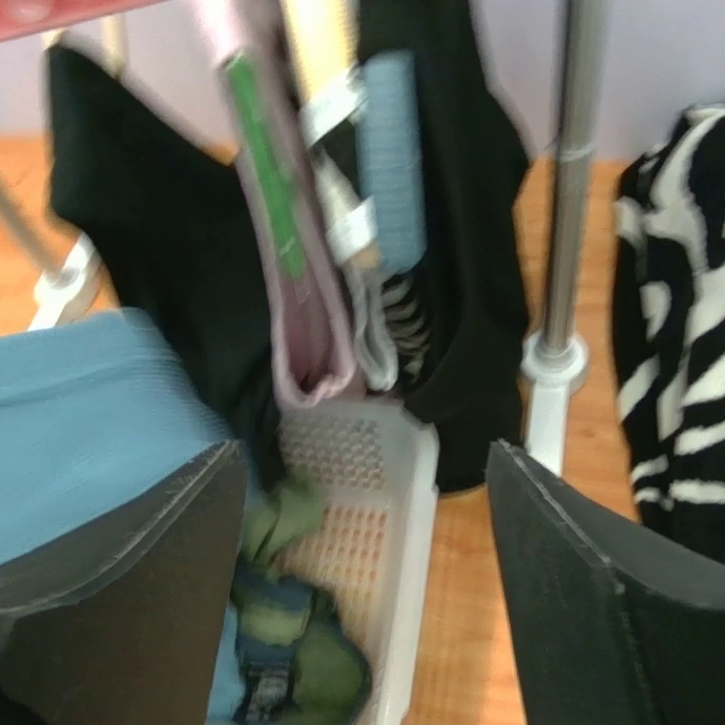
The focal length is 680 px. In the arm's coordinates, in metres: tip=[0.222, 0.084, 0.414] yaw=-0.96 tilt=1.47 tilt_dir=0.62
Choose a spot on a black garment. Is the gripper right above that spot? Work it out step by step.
Black garment: at (480, 353)
Going straight down, the gripper lands at: (457, 708)
Offset right in the picture ≈ 0.035 m
Offset up in the picture ≈ 0.153 m
Picture right, in the arm's axes = (cos(yaw), sin(yaw)) = (cos(-0.96), sin(-0.96)) = (0.574, -0.819)
Picture up, in the arm's axes = (-sin(yaw), cos(yaw)) = (0.819, 0.574)
Move = offset right · picture right + offset up · picture up = 0.035 · (0.574, -0.819) + 0.153 · (0.819, 0.574) = (0.145, 0.059) m
Target = tip + move = (0.222, 0.084) + (0.145, 0.059) = (0.367, 0.143) m
Distance to move = √(0.145² + 0.059²) = 0.157 m
Lined up (within 0.02 m)? 0.157 ≥ 0.02, so no
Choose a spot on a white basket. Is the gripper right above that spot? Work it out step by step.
White basket: at (354, 442)
Going straight down, the gripper lands at: (457, 708)
Offset right in the picture ≈ -0.063 m
Offset up in the picture ≈ 0.182 m
Picture right, in the arm's axes = (cos(yaw), sin(yaw)) = (cos(-0.96), sin(-0.96)) = (0.574, -0.819)
Picture up, in the arm's axes = (-sin(yaw), cos(yaw)) = (0.819, 0.574)
Move = offset right · picture right + offset up · picture up = -0.063 · (0.574, -0.819) + 0.182 · (0.819, 0.574) = (0.113, 0.156) m
Target = tip + move = (0.222, 0.084) + (0.113, 0.156) = (0.335, 0.240) m
Distance to move = √(0.113² + 0.156²) = 0.193 m
Lined up (within 0.02 m)? 0.193 ≥ 0.02, so no
